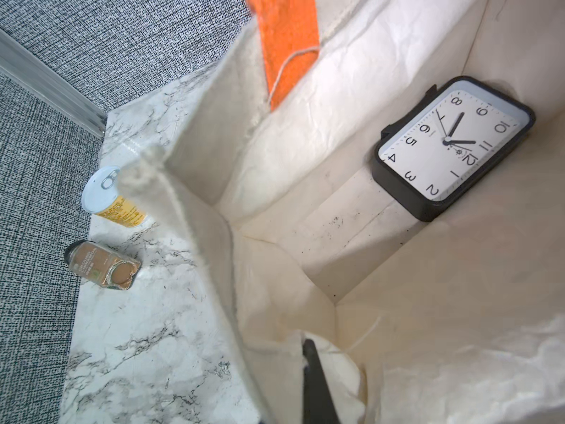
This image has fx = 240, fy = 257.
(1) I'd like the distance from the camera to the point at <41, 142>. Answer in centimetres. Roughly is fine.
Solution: 48 cm
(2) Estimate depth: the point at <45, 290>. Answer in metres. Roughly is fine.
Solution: 0.41 m
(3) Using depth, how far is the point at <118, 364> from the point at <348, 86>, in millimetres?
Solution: 406 mm
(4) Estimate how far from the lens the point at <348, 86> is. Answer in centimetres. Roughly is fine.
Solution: 13 cm
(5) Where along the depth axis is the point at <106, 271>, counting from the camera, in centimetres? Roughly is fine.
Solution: 33 cm
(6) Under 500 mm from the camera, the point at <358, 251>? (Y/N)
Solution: Y
